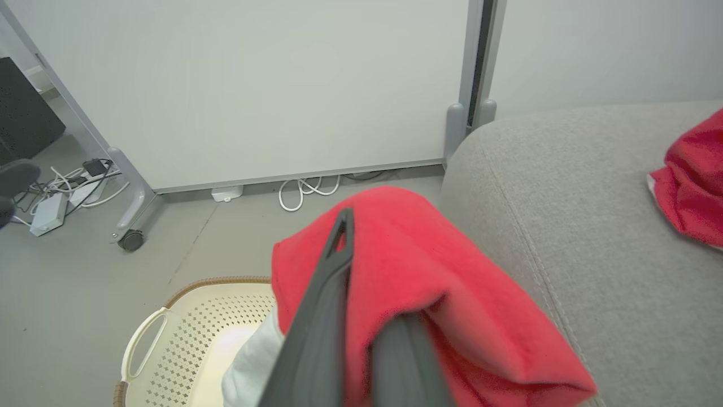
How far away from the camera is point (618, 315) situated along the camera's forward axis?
18.5cm

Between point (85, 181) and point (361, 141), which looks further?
point (85, 181)

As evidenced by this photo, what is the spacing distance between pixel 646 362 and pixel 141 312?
863mm

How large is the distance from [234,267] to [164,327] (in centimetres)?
25.9

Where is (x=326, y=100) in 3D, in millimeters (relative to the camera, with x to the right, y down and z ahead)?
(-80, -248, 677)

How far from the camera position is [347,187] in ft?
2.872

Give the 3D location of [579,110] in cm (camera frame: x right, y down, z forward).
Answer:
(32.0, -13.2, 38.9)

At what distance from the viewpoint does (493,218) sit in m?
0.304

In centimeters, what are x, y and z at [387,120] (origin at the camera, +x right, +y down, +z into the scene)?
(7.3, -20.9, 71.4)

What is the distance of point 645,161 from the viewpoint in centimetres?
27.0

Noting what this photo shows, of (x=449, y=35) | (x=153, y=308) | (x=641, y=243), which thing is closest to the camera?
(x=641, y=243)

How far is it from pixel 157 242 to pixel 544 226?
952mm

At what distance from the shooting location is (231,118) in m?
0.709

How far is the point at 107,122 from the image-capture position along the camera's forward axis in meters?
0.713

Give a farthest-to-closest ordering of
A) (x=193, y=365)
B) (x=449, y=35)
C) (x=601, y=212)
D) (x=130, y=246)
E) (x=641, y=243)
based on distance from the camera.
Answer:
1. (x=130, y=246)
2. (x=449, y=35)
3. (x=193, y=365)
4. (x=601, y=212)
5. (x=641, y=243)

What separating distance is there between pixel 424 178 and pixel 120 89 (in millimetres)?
842

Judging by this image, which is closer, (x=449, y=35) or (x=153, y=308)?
(x=449, y=35)

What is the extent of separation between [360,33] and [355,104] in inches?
6.19

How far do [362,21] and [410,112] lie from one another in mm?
235

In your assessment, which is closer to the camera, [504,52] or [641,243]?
[641,243]

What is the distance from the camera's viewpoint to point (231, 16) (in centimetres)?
55.2

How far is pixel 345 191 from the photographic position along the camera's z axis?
2.825 feet

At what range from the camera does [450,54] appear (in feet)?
1.982
